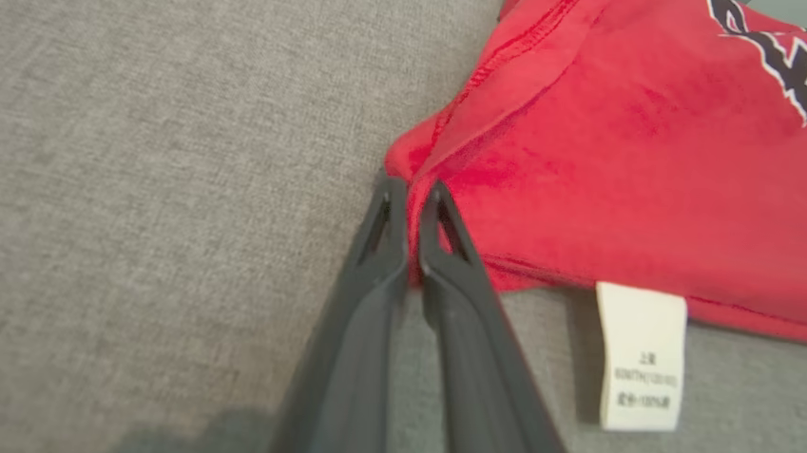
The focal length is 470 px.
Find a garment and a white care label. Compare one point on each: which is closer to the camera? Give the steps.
Garment: pixel (704, 153), depth ≈ 17.7 cm
White care label: pixel (641, 311), depth ≈ 11.7 cm
Depths: 11.7 < 17.7
Closer to the camera: white care label
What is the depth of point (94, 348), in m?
0.084
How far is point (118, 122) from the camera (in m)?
0.109
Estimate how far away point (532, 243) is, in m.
0.122
